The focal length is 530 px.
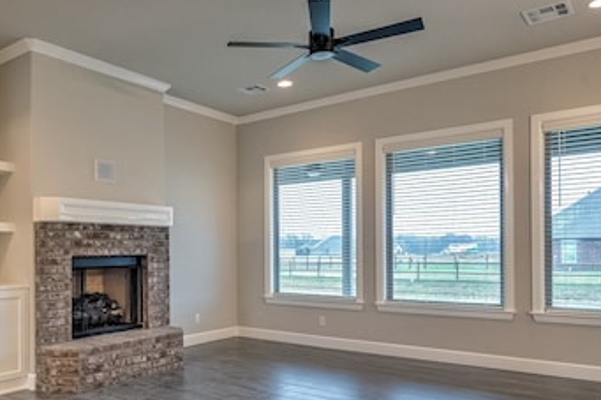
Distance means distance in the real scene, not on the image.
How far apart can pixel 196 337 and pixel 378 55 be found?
3977 mm

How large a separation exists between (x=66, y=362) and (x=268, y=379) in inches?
75.3

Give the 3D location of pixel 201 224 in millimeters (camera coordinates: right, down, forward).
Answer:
(-1347, 338, 6971)

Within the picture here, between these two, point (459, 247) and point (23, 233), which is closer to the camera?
point (23, 233)

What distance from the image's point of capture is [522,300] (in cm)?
576

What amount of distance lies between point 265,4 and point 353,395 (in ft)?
10.7

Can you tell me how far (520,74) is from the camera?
19.6 ft

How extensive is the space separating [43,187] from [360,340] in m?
4.08

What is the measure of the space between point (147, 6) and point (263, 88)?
7.80ft

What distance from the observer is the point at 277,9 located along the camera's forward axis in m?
4.38

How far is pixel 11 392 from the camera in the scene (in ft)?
13.6

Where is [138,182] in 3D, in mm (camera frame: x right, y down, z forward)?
(-1782, -193, 5582)

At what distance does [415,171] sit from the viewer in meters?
6.49

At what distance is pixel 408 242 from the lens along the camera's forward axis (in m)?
6.45

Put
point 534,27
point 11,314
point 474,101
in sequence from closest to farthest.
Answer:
point 11,314, point 534,27, point 474,101

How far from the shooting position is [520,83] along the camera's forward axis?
5959 millimetres

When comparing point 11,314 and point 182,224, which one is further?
point 182,224

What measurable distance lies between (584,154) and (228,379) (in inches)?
158

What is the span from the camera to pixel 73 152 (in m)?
4.85

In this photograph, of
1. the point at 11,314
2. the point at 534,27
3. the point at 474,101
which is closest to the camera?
the point at 11,314

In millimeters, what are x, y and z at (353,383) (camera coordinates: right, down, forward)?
(468, 1717, 4944)

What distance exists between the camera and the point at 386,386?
487cm

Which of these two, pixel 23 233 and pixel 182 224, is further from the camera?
pixel 182 224
